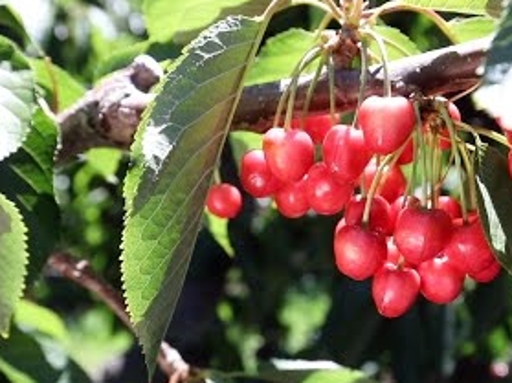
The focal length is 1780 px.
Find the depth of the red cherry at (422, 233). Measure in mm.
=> 620 mm.
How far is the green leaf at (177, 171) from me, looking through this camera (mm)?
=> 618 mm.
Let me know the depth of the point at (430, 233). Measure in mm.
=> 620 mm.
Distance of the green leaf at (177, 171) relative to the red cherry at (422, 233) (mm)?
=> 88 mm.
